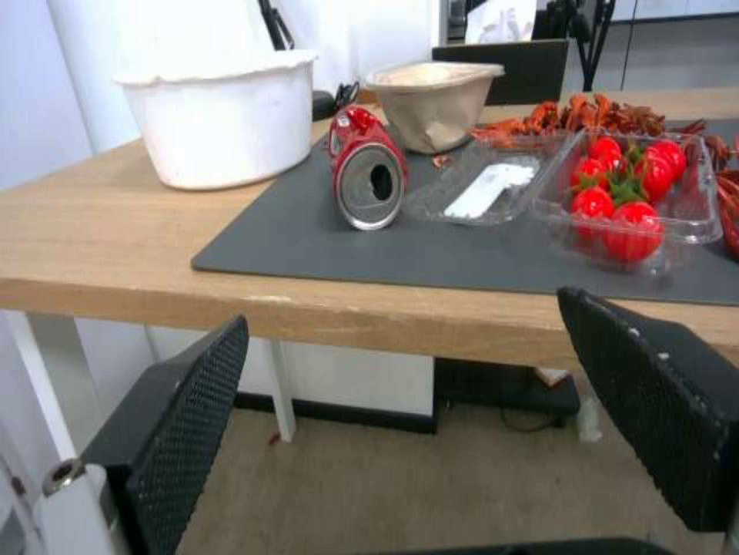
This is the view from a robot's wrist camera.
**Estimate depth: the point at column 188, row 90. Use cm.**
Depth: 35.7 cm.

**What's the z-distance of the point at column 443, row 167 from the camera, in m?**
The point at column 443, row 167 sits about 0.416 m away.

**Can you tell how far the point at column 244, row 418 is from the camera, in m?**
Depth: 1.256 m.

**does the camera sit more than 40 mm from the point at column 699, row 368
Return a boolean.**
True

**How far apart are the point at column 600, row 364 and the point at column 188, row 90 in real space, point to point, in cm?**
I'd say 38.0 cm.

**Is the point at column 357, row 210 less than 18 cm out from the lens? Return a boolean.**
False

